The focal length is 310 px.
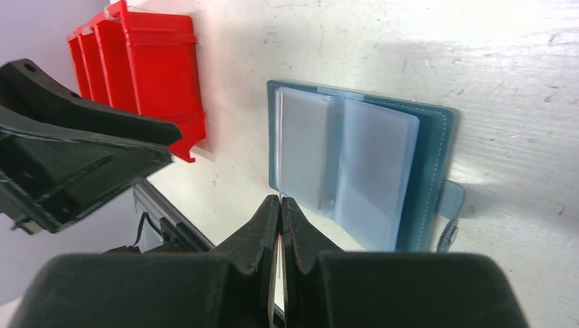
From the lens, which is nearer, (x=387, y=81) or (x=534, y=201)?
(x=534, y=201)

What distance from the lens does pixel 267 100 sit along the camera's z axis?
0.923 feet

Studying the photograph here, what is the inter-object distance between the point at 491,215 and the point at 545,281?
3.8 cm

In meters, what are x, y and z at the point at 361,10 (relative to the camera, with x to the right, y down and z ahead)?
(0.045, -0.097, 0.192)

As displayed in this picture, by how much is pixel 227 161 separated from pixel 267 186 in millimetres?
78

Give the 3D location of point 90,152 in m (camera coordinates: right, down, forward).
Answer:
(-0.124, -0.007, 0.186)

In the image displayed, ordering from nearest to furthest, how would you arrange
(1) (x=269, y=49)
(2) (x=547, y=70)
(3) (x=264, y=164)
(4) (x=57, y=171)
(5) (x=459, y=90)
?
(2) (x=547, y=70)
(5) (x=459, y=90)
(4) (x=57, y=171)
(1) (x=269, y=49)
(3) (x=264, y=164)

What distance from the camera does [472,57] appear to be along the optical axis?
0.502 feet

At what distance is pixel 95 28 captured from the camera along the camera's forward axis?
375mm

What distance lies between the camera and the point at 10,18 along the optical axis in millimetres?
510

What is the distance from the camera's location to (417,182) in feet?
0.61

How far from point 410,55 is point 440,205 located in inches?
3.56

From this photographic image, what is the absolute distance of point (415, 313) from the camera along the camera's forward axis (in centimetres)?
3.0

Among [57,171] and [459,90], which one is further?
[57,171]

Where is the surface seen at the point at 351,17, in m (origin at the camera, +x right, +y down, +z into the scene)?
(0.040, -0.096, 0.198)

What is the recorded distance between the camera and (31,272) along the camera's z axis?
64.9 cm

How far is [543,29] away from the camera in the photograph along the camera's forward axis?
13.1cm

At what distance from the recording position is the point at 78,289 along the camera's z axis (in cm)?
3.1

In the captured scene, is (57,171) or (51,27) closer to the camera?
(57,171)

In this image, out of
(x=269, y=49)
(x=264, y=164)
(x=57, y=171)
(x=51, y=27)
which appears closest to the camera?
(x=57, y=171)

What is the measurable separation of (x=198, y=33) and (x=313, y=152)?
0.710ft

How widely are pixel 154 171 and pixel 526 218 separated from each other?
215mm
